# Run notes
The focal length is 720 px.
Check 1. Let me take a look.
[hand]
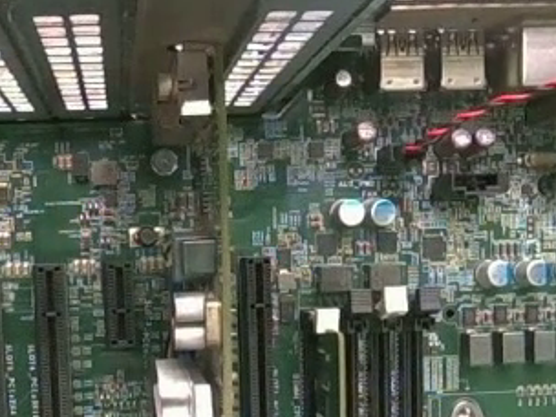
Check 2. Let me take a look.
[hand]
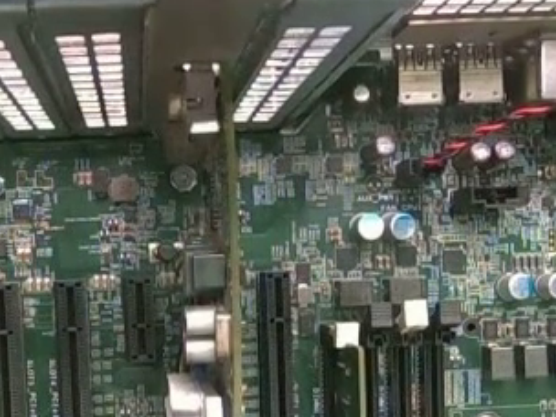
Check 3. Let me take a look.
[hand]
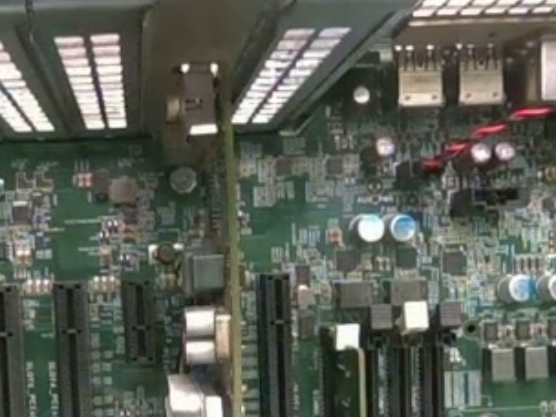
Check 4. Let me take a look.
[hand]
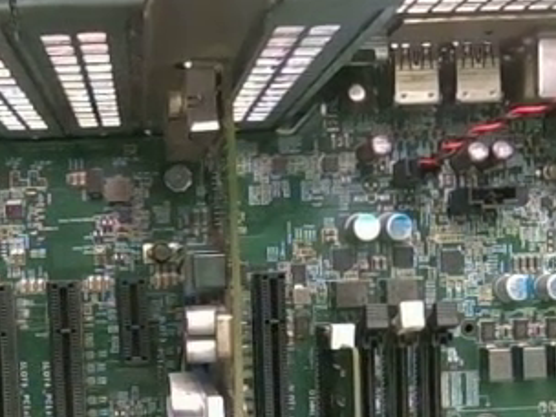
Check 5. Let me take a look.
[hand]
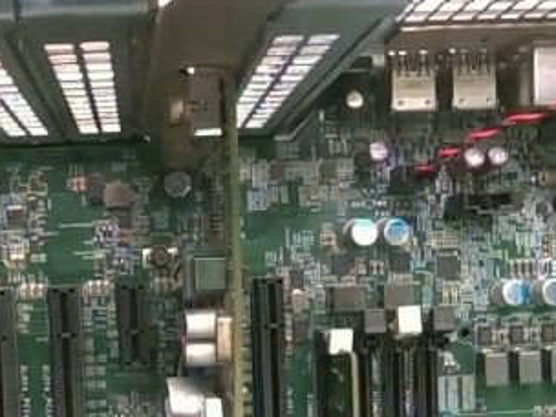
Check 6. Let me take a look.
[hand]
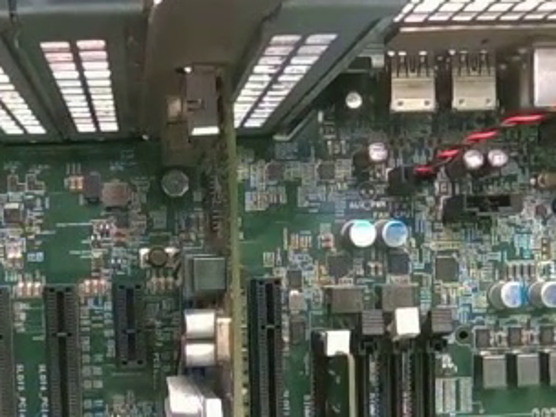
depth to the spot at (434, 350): 22 centimetres.
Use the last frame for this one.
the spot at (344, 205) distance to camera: 23 centimetres.
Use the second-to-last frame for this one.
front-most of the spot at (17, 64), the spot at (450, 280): The spot at (17, 64).
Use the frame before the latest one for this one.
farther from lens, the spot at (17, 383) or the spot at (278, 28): The spot at (17, 383).
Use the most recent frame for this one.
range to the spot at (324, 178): 23 centimetres.
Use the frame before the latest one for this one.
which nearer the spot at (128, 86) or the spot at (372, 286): The spot at (128, 86).
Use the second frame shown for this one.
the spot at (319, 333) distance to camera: 23 centimetres.
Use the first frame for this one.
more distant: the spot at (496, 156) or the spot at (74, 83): The spot at (496, 156).
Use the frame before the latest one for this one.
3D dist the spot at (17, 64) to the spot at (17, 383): 11 centimetres.
